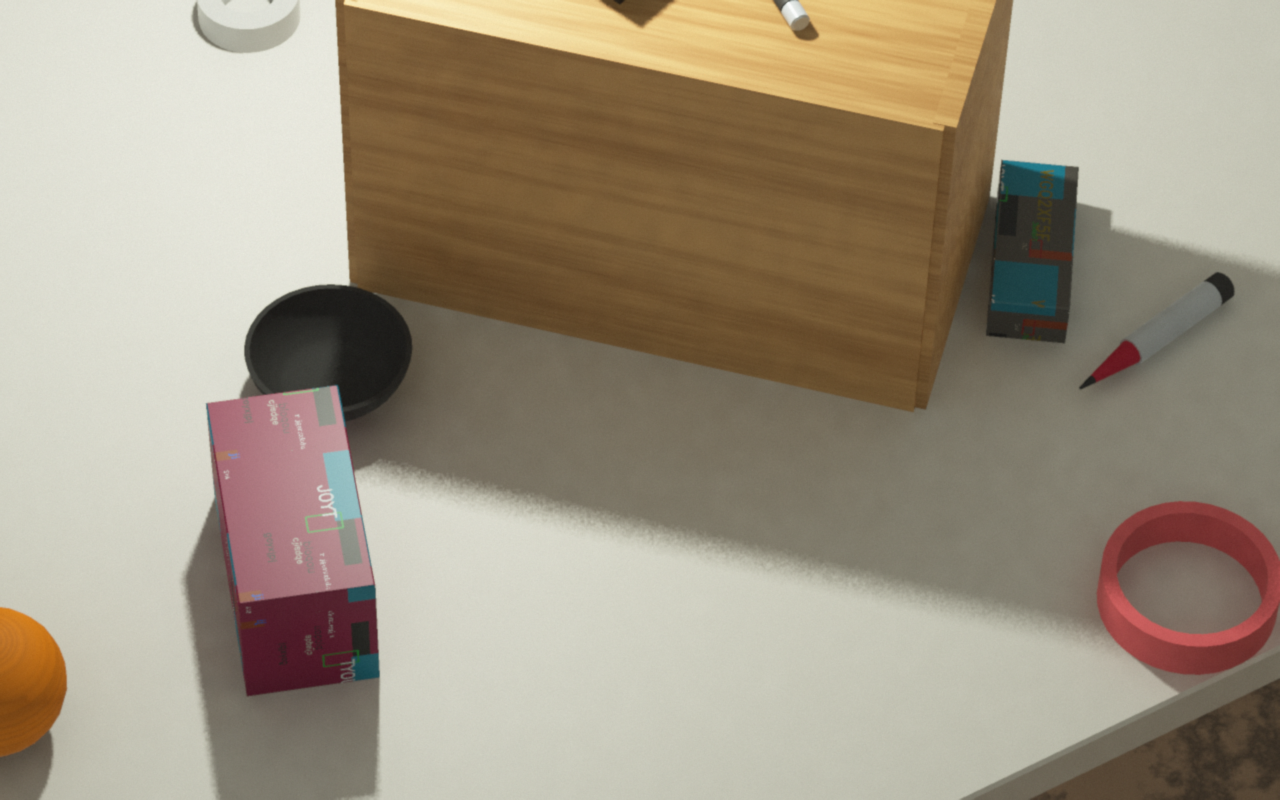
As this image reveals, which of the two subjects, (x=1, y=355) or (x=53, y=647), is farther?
(x=1, y=355)

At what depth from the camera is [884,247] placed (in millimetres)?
2200

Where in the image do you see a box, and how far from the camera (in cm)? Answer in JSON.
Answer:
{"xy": [1033, 251], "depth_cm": 232.5}

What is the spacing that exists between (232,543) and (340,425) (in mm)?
89

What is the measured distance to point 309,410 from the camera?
7.174ft

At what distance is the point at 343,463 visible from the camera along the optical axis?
216.6 centimetres

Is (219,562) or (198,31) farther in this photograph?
(198,31)

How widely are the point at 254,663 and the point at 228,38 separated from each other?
441 millimetres

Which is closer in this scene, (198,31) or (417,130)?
(417,130)

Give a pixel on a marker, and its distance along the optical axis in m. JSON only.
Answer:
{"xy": [1166, 326], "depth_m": 2.313}

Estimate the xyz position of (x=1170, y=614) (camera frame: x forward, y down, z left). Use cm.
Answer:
(221.2, 10.8, -26.7)

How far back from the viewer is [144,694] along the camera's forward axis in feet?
7.120

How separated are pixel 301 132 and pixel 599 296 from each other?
224 millimetres

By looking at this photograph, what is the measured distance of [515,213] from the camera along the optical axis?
2257mm

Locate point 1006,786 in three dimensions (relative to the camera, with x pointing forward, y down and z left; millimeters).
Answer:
(2151, 189, -179)

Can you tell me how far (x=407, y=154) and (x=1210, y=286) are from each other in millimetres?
435

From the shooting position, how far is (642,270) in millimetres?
2264

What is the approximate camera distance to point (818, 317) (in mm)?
2255

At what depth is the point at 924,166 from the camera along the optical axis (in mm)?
2147
